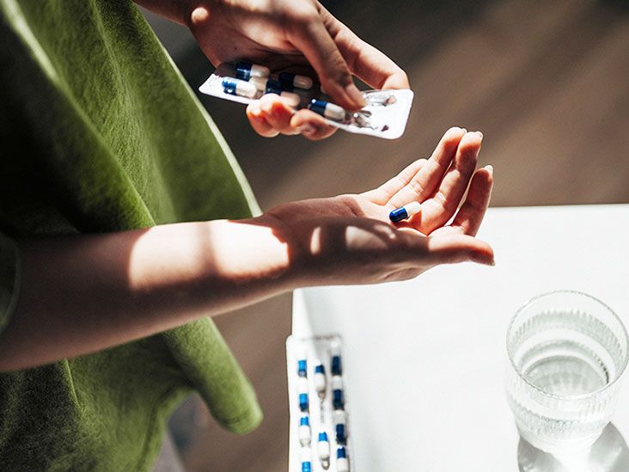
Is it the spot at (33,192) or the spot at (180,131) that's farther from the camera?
The spot at (180,131)
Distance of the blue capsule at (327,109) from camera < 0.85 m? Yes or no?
Yes
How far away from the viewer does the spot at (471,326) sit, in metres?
0.628 m
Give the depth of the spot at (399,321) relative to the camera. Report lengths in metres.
0.637 m
